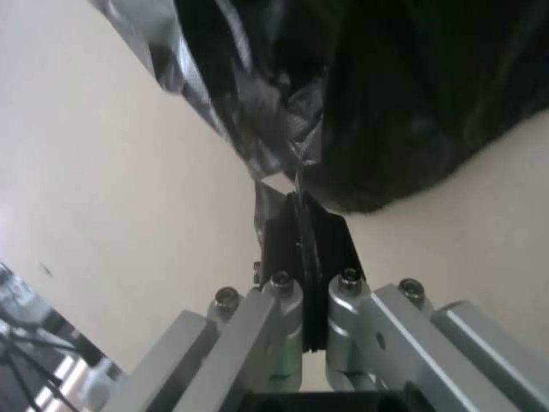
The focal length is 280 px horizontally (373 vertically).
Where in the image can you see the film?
(269, 143)

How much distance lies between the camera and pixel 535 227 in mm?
312

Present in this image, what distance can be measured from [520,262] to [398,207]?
152mm

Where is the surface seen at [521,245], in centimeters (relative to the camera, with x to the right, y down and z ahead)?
(29.2, 3.6, 32.9)

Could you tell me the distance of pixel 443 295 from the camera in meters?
0.41

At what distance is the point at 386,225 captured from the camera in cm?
38.5

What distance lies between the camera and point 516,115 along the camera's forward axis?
0.26 metres

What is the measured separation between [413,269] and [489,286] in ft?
0.32

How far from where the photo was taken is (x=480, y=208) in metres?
0.32

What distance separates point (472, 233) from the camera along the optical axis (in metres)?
0.34

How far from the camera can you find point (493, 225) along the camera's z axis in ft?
1.08

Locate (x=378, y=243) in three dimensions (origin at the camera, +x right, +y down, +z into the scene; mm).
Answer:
(148, 41, 405)

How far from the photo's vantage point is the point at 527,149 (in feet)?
0.90
